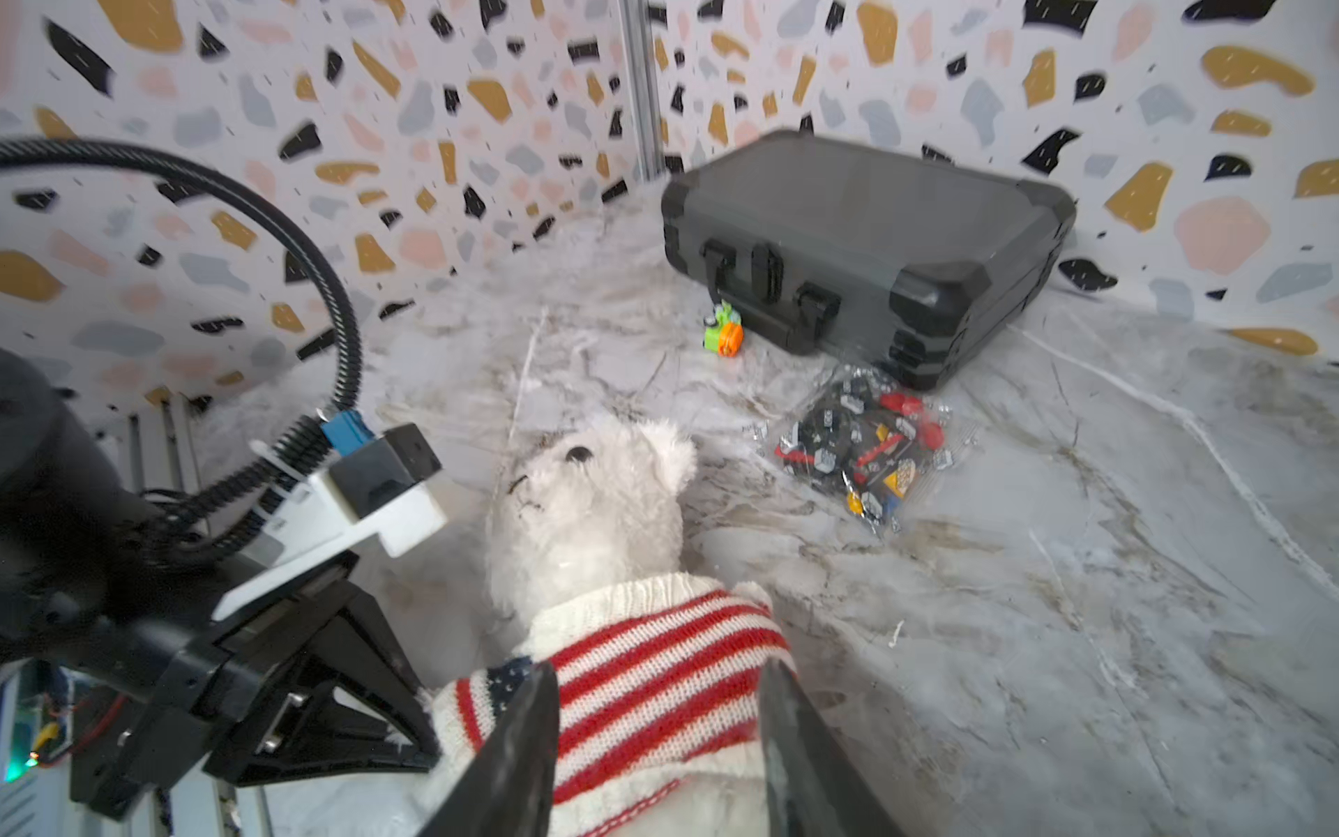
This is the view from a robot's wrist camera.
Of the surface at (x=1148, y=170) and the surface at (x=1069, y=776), the surface at (x=1148, y=170) is higher.
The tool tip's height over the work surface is 19.3 cm.
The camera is 29.4 cm above the work surface.
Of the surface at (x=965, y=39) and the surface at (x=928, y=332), the surface at (x=928, y=332) is lower.
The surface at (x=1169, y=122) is 12.6 cm above the work surface.
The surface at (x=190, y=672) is 14.2 cm above the work surface.
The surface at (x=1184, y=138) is 11.7 cm above the work surface.
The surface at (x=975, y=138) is 9.8 cm above the work surface.
